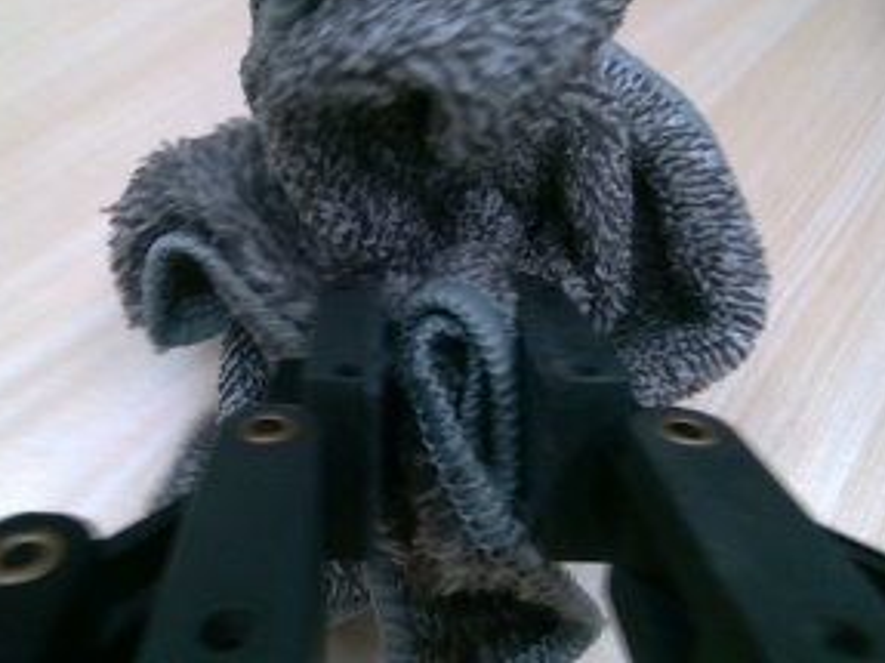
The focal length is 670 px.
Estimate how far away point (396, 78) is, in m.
0.08
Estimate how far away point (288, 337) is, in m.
0.10
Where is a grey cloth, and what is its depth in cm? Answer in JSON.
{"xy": [464, 149], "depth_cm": 8.8}
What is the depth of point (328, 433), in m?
0.08
